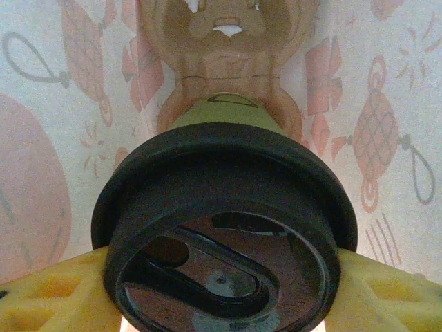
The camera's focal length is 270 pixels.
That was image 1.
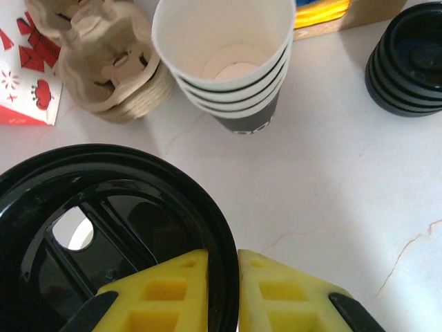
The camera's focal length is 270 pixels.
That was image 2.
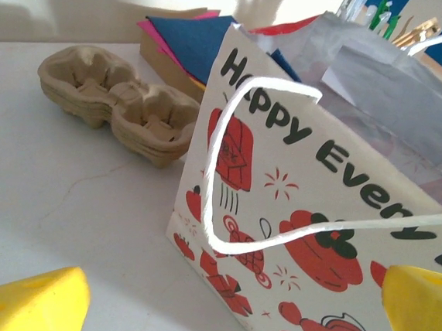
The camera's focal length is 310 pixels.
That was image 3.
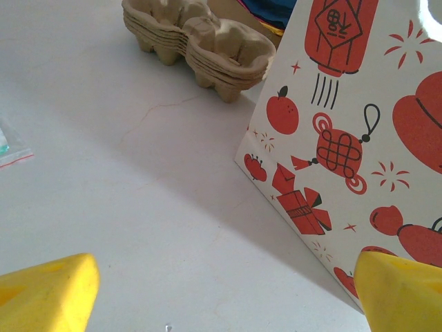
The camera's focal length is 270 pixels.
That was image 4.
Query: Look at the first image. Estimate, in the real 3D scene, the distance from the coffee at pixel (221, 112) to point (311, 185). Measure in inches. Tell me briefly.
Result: Best guess: 2.0 inches.
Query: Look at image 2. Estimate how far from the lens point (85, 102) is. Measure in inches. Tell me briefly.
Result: 10.5 inches, roughly.
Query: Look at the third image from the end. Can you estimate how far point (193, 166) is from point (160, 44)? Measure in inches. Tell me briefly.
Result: It comes to 6.6 inches.
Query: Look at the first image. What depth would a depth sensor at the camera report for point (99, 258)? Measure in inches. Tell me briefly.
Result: 3.2 inches.
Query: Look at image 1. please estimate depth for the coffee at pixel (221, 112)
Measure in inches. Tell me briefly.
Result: Looks like 4.4 inches.
